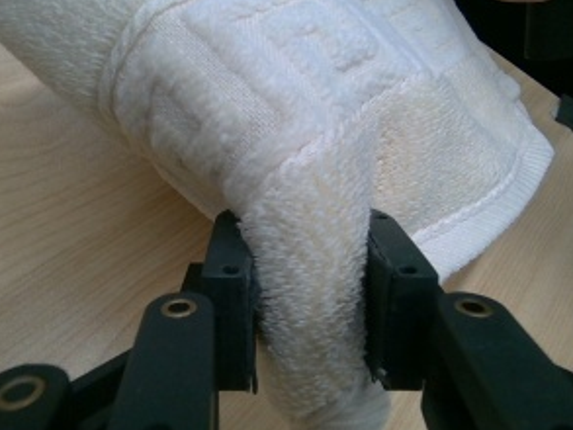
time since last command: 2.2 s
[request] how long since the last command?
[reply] 2.2 s
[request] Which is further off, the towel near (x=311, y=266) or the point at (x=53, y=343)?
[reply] The point at (x=53, y=343)
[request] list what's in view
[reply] white towel, black gripper jaws, light wood surface
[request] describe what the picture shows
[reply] A black two-jaw gripper is pinching part of a white terry towel over a light wood-grain surface.
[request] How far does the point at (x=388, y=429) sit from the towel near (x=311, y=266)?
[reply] Approx. 4.1 inches
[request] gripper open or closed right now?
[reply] closed around the cloth
